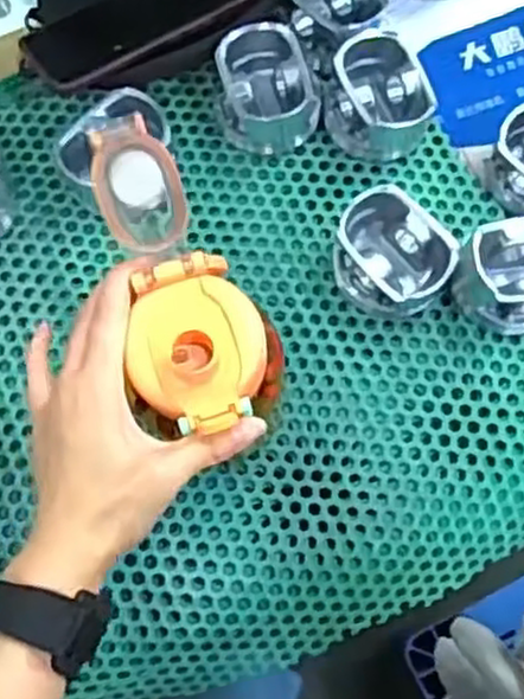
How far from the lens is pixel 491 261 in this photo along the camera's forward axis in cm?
55.6

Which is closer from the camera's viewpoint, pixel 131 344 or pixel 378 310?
pixel 131 344

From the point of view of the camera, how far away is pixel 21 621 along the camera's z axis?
376 mm

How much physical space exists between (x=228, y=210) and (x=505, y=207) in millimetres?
191

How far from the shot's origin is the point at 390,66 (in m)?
0.587

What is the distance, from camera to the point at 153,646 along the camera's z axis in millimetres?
528

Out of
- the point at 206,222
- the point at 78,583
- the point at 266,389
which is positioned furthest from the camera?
the point at 206,222

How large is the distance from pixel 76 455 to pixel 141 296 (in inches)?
3.22

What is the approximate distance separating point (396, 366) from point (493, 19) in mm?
285

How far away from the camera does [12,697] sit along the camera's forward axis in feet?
1.182

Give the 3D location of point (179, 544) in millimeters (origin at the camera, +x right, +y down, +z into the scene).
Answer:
(-50, 119, 532)

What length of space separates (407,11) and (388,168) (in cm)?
14.8

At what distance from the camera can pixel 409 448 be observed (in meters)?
0.546

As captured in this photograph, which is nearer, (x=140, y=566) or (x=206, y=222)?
(x=140, y=566)

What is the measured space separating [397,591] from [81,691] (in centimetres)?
20.5

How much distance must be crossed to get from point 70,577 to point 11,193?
0.305 metres

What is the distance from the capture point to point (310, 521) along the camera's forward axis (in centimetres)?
54.0

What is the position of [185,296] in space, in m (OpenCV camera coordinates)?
(-0.037, -0.026, 0.421)

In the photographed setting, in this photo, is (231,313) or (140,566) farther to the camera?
(140,566)

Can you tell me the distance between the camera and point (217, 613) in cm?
53.0

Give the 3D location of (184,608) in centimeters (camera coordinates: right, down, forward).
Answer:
(-4.7, 15.5, 52.6)

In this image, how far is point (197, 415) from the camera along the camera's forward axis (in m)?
0.409

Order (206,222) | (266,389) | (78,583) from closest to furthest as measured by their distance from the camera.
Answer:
1. (78,583)
2. (266,389)
3. (206,222)
